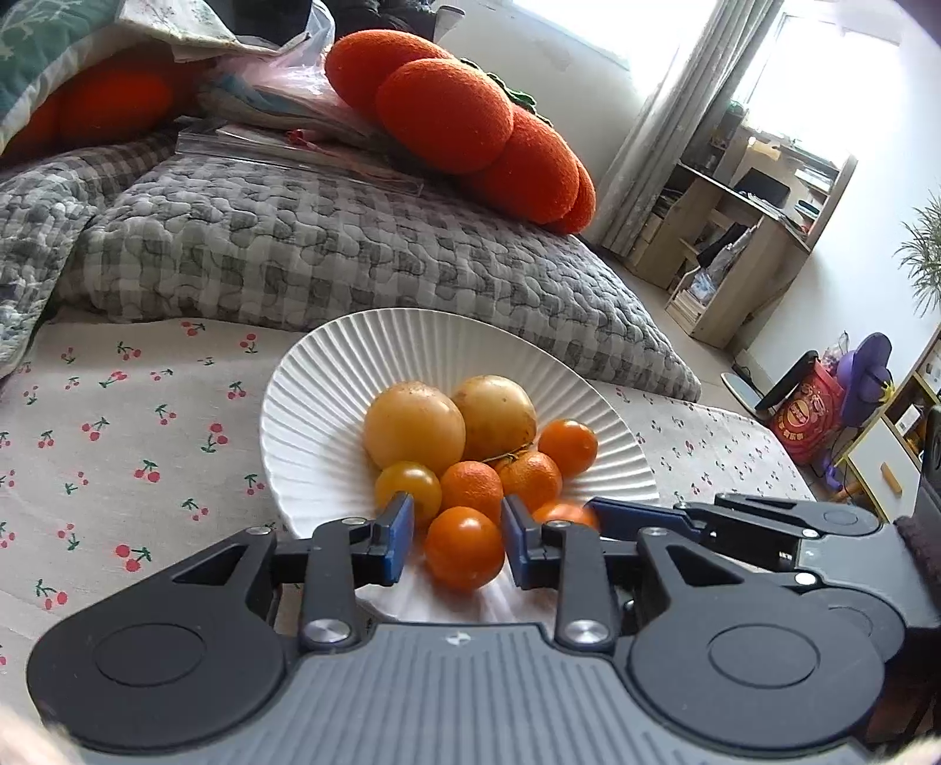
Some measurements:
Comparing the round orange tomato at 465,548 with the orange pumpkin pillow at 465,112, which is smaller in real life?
The round orange tomato
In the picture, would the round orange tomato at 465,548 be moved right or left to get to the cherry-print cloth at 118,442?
Left
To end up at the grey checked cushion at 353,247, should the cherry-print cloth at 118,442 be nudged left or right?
Right
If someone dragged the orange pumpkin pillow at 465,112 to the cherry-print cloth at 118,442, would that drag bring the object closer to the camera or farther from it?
Closer
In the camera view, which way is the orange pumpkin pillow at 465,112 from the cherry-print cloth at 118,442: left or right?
Right
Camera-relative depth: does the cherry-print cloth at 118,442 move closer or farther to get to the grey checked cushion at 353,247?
Farther
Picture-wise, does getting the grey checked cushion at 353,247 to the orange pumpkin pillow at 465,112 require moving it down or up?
Up
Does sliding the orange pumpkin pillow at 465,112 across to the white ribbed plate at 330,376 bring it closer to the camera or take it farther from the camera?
Closer
